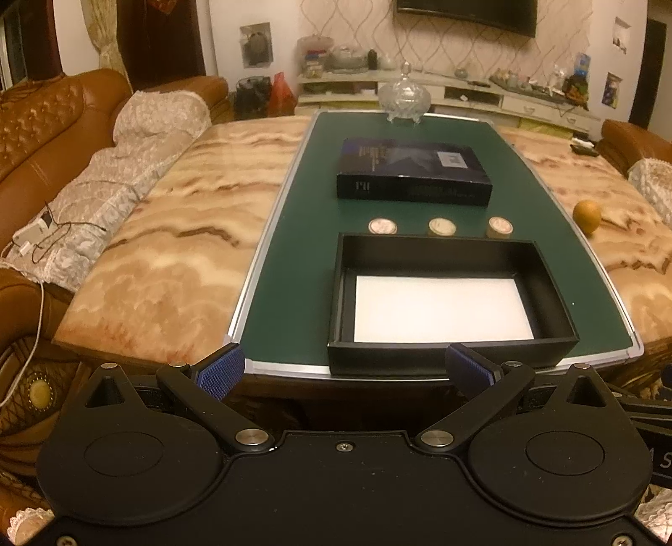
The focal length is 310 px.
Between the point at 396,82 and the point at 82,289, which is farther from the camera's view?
the point at 396,82

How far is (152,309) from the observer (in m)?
0.388

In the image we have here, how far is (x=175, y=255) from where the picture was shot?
0.465m

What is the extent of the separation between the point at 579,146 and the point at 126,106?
2053mm

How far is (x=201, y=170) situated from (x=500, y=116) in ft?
6.987

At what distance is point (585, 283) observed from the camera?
0.384 metres

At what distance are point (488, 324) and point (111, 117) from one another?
6.166 ft

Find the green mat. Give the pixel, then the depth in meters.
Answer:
[303, 234], 0.469 meters

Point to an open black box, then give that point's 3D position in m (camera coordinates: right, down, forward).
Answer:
(444,248), at (0.128, -0.028, 0.383)

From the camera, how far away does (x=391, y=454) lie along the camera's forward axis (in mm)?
56

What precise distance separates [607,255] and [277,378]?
605 millimetres

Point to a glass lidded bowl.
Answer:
(404, 98)

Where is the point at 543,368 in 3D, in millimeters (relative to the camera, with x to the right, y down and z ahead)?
(231, 113, 298)

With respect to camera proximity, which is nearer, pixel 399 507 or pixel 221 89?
pixel 399 507

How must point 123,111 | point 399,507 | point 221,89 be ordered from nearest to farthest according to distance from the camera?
point 399,507 → point 123,111 → point 221,89

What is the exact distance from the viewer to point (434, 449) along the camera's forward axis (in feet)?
0.182

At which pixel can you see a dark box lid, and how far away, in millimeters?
(414, 172), 507 millimeters

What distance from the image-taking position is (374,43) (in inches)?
73.46

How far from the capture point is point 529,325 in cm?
33.9

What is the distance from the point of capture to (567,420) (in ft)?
0.180

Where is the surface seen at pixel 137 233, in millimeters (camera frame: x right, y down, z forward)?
(-402, -72, 514)
